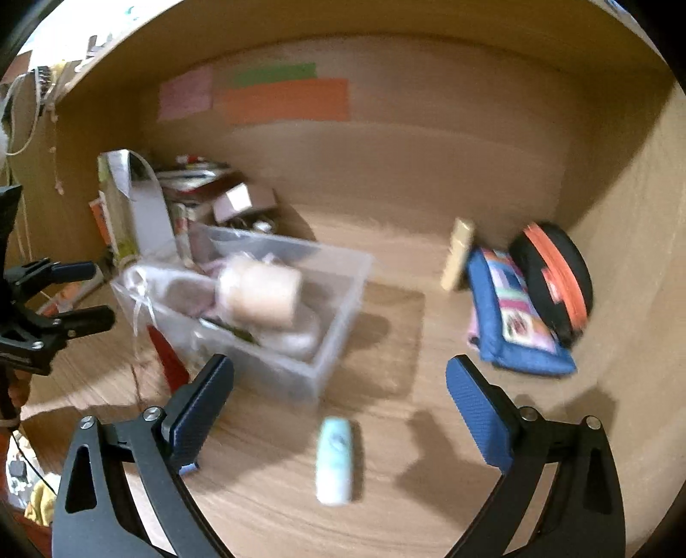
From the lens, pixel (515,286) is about 24.9 cm away.
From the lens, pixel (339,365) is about 25.1 cm away.
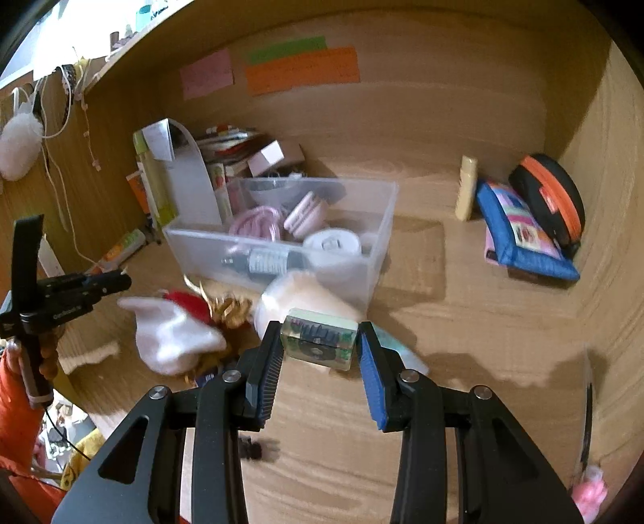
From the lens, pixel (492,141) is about 28.2 cm away.
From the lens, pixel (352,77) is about 30.5 cm away.
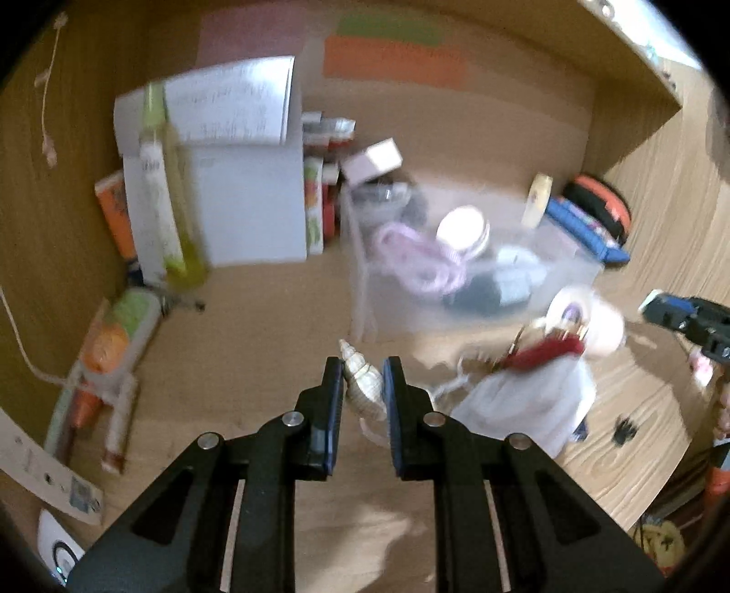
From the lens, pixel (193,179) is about 23.3 cm away.
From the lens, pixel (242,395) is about 17.7 cm away.
